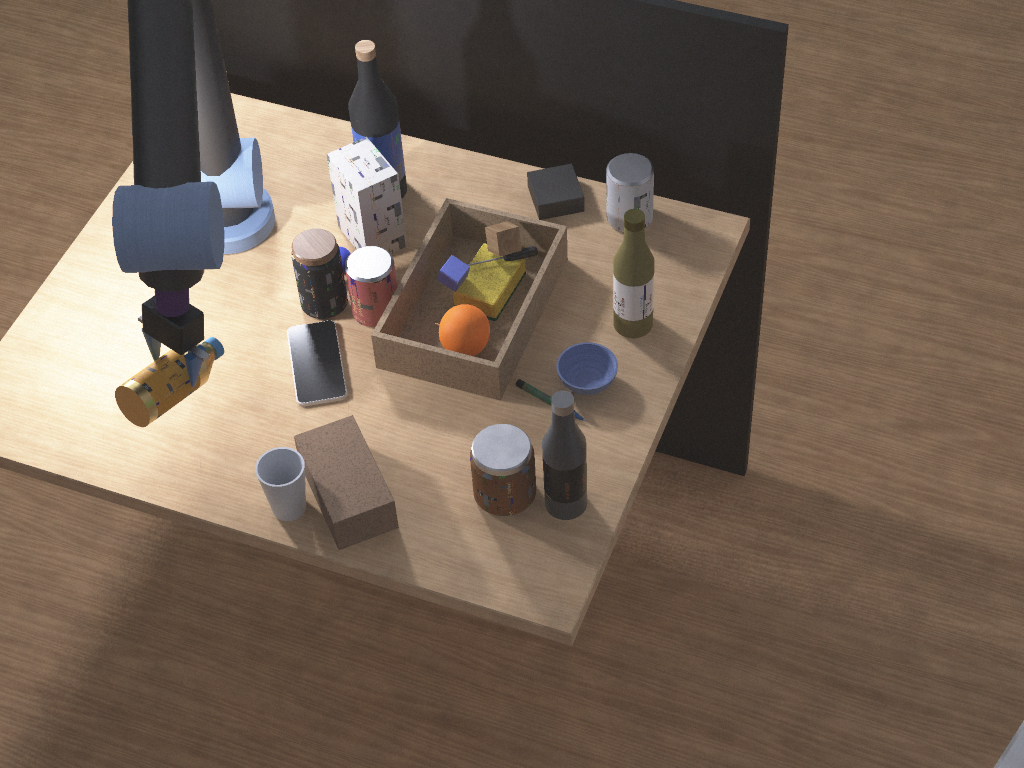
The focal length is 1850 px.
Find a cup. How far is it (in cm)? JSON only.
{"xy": [283, 482], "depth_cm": 261.0}
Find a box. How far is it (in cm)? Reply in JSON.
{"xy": [346, 482], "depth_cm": 256.0}
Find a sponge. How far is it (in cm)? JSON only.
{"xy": [490, 283], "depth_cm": 281.7}
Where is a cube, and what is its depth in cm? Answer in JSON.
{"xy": [503, 238], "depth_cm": 281.4}
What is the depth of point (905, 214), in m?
4.028
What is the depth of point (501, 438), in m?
2.543
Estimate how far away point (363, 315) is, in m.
2.805
